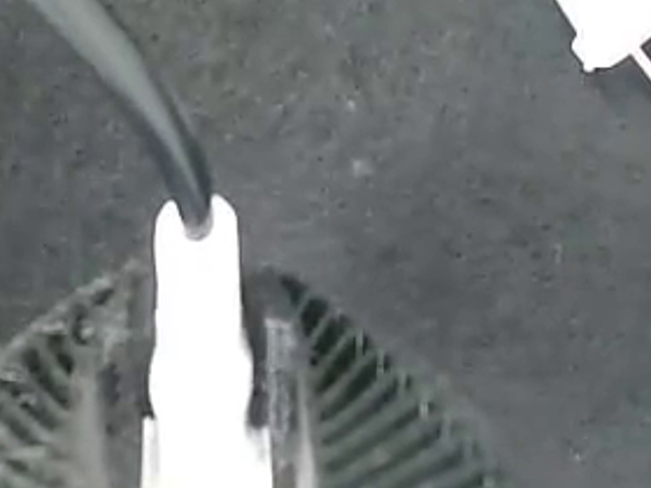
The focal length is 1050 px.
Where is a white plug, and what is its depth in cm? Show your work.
Position in the image: (205, 463)
Endpoints: (149, 368), (252, 368)
Size in the image = 252 - 149 = 103 px
True size ≈ 1.1 cm
Depth = focal length * true size / size in the image = 1050 * 1.1 / 103 = 11.2 cm
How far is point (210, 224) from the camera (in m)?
0.118
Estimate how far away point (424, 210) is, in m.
0.170
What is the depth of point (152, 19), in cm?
16.8
